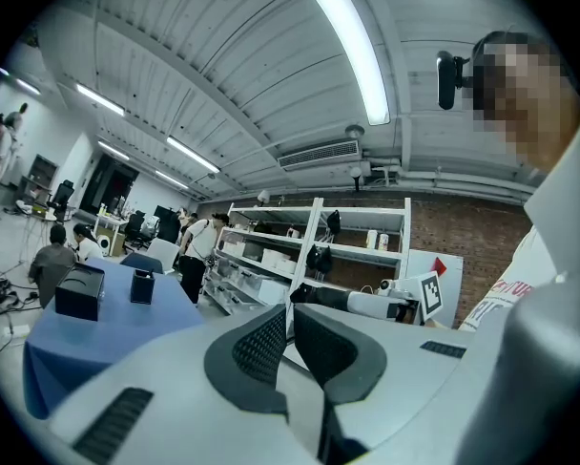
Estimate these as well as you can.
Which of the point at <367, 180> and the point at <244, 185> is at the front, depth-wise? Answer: the point at <367, 180>
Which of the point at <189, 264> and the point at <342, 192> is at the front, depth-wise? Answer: the point at <189, 264>
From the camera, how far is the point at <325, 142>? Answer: 1.90 meters
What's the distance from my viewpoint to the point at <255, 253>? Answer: 2.14 meters
